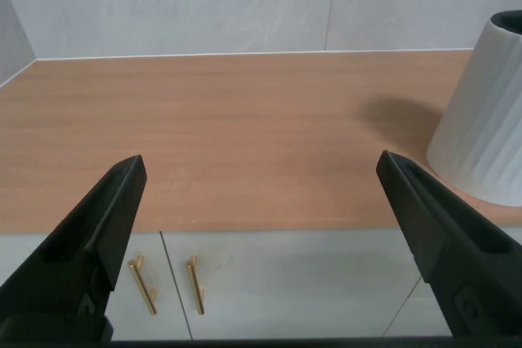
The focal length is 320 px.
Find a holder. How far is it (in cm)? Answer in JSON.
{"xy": [498, 115], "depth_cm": 34.4}
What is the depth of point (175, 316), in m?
0.583
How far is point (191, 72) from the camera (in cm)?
74.4
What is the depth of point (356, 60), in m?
0.783
